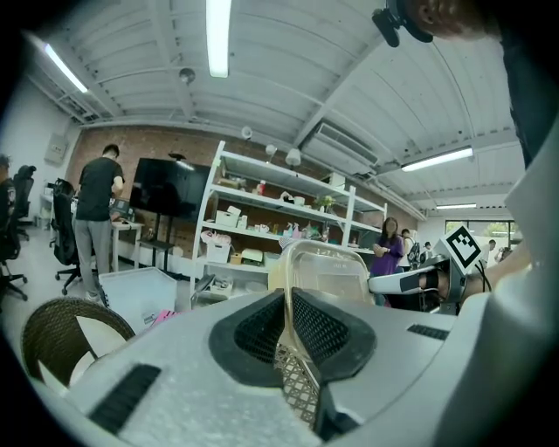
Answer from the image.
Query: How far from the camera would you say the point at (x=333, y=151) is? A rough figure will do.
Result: I'd estimate 199 centimeters.
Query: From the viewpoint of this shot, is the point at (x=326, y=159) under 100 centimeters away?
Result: no
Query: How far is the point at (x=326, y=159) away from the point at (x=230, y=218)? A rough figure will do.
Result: Estimated: 201 centimeters.
